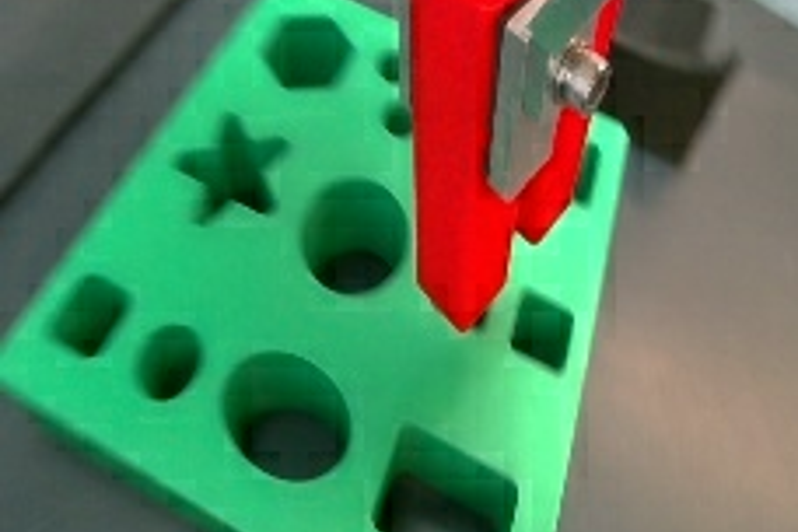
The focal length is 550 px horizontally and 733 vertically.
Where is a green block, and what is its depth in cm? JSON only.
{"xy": [243, 327], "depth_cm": 23.8}
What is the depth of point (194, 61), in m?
0.371
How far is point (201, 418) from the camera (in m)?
0.219
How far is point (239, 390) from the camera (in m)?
0.240
